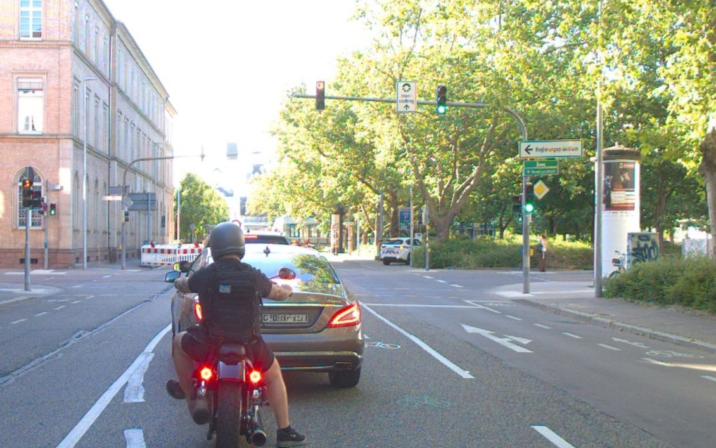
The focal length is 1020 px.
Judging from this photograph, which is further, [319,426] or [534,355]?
[534,355]

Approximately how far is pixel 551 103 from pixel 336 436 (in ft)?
149

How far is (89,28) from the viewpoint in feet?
173

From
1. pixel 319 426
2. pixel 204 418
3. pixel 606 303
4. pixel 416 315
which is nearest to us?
pixel 204 418

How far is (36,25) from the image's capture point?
47.5 metres

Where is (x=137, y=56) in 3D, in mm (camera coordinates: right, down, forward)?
(-15115, -10894, 69155)

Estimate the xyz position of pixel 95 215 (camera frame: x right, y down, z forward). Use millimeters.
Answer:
(-14114, -443, 54172)

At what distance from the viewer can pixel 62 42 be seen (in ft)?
155

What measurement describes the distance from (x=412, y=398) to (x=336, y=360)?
2.91 ft

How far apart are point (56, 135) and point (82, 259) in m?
6.36

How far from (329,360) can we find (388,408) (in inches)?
28.2

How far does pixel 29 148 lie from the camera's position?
47.1m

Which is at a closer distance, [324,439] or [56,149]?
[324,439]

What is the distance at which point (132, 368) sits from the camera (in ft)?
39.7

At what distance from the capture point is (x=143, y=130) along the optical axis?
244ft

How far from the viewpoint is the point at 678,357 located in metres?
14.6

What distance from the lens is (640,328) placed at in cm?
1913

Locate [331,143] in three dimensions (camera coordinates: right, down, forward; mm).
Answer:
(-1877, -5318, 71481)

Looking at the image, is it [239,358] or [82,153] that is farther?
[82,153]

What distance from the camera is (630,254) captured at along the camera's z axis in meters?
27.9

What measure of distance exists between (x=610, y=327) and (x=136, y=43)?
167 ft

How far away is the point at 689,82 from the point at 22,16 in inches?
1420

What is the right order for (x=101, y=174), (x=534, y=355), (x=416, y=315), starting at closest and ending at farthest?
1. (x=534, y=355)
2. (x=416, y=315)
3. (x=101, y=174)
